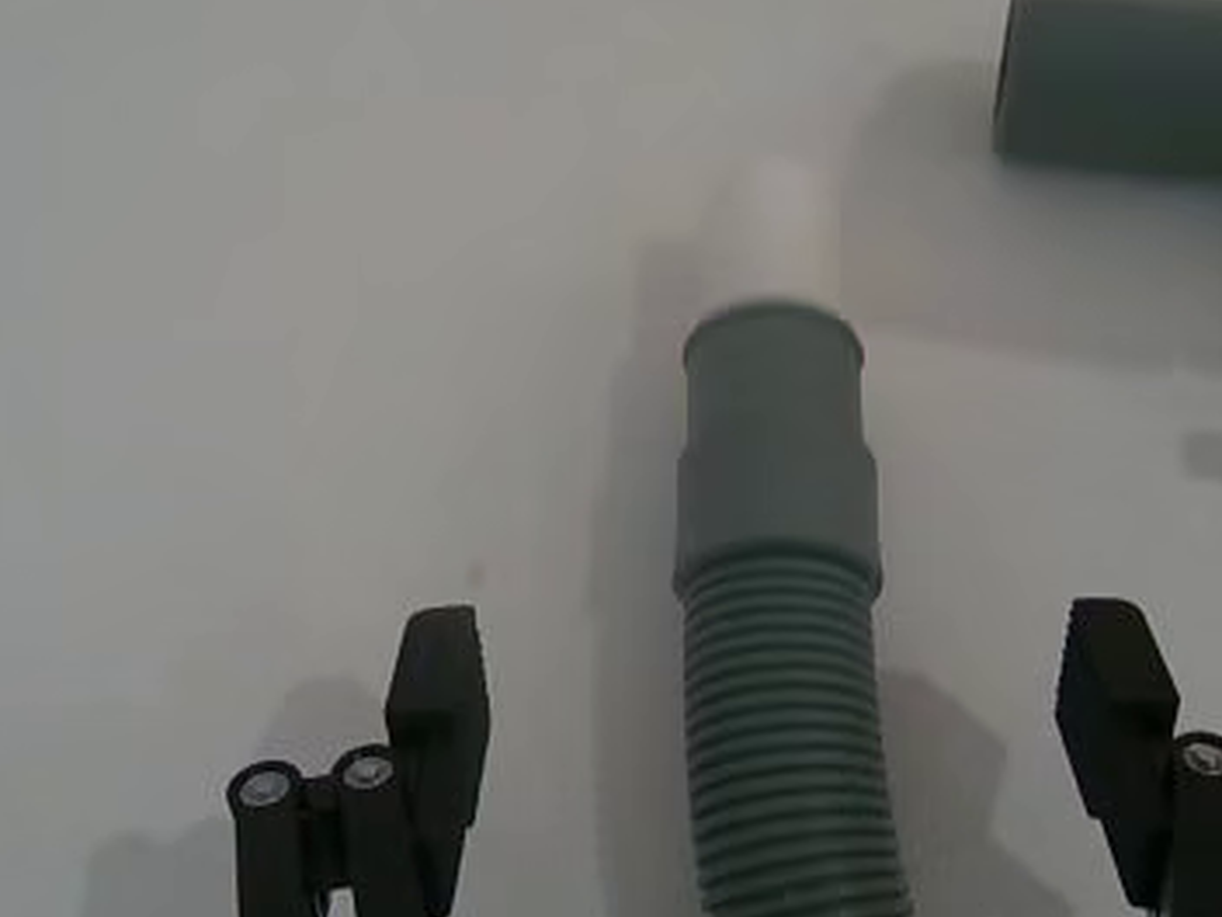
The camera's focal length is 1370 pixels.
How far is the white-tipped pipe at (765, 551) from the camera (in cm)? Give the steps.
Physical size ~ 2.4 cm
Edges: (679, 559), (876, 542)
Size in pixels = sqrt((876 - 679)**2 + (559 - 542)**2) = 198 px
Depth = focal length * physical size / size in pixels = 1370 * 2.4 / 198 = 16.6 cm
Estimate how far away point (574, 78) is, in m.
0.24
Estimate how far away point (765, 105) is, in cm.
23.4
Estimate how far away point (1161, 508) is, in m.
0.20
